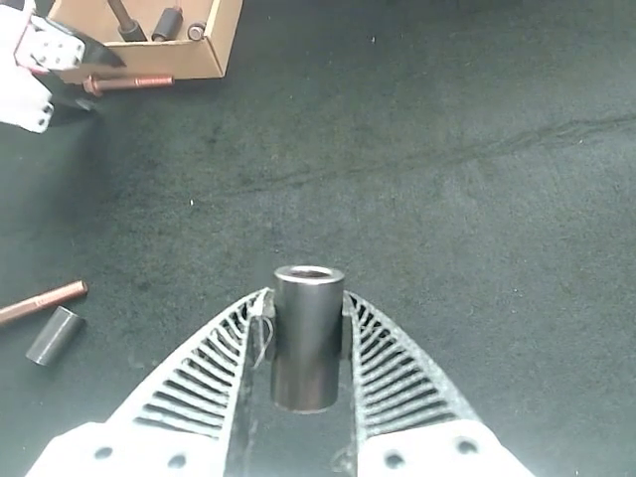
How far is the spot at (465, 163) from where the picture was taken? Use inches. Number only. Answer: 12.2
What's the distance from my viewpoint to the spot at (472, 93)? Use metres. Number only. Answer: 0.338
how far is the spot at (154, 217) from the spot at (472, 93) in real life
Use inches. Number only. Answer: 9.9
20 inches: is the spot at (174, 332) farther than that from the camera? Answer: no
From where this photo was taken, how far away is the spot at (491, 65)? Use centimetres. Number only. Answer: 34.9
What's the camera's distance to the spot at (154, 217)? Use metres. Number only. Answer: 0.319
